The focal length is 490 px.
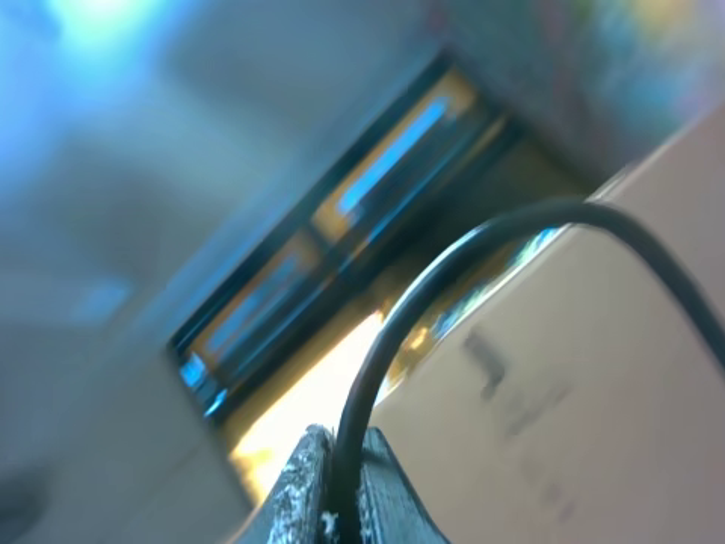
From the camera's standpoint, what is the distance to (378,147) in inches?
97.20

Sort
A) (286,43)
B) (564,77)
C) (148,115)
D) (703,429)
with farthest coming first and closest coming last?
(286,43) > (148,115) > (564,77) > (703,429)

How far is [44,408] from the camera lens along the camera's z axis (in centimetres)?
235.1

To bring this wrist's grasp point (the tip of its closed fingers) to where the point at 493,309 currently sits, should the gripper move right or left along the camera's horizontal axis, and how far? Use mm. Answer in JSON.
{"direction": "right", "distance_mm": 126}

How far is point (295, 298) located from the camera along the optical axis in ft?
8.000

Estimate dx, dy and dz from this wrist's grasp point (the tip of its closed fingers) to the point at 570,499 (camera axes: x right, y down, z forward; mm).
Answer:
(193, 175, 358)

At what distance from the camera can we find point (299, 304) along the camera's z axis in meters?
2.433

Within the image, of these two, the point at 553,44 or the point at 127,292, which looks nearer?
the point at 553,44

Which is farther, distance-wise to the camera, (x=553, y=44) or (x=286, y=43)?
(x=286, y=43)

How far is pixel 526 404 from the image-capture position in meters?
0.461

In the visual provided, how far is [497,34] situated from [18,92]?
6.578ft

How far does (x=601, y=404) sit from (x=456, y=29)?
228.3cm

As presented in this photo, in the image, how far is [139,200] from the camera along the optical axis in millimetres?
2274

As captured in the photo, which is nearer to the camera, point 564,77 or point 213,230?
point 564,77

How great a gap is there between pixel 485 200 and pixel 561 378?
197.7 cm

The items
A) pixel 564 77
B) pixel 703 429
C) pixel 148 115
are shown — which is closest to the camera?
pixel 703 429

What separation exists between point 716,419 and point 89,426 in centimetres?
264.0

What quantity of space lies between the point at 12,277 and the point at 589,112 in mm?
2514

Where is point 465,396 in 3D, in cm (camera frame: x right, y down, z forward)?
(9.7, 11.7, 46.3)

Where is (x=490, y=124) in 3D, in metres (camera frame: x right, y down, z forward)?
(0.625, -0.723, 2.404)

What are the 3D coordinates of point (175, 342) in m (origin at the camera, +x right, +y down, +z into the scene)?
(-0.958, 0.360, 2.498)

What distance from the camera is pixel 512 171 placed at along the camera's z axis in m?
2.344

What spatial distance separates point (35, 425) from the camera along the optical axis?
2.347m

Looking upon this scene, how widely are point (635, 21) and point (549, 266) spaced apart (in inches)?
54.45

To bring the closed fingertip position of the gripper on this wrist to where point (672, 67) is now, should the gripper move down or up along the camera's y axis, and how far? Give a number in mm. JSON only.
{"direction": "up", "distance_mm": 592}

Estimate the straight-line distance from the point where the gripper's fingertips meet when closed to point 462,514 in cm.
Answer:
41.9

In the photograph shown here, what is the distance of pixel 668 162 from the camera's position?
0.487 m
